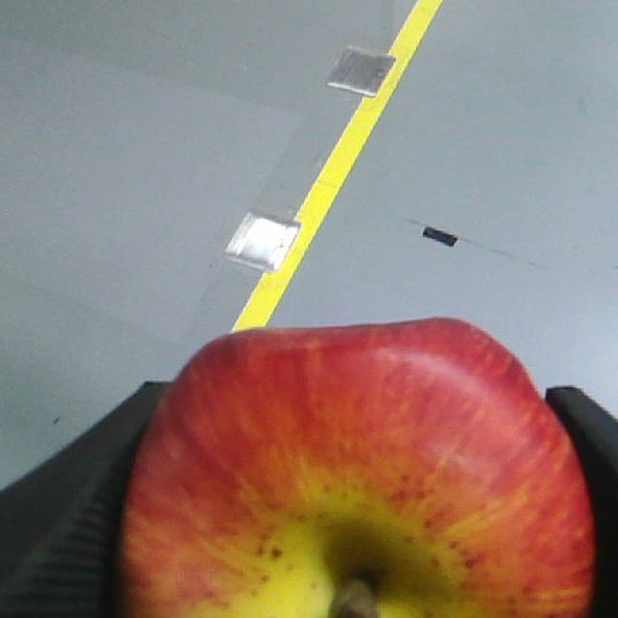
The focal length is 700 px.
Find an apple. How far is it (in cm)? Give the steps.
Location: (358, 473)
Opposite edges: (133, 470), (581, 470)
Size in pixels = 581 - 133 = 448 px
Actual size ≈ 6.3 cm
Distance = focal length · actual size / size in pixels = 700 · 6.3 / 448 = 9.8 cm
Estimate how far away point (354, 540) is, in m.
0.10
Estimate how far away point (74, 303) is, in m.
1.35
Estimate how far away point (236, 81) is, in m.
1.57
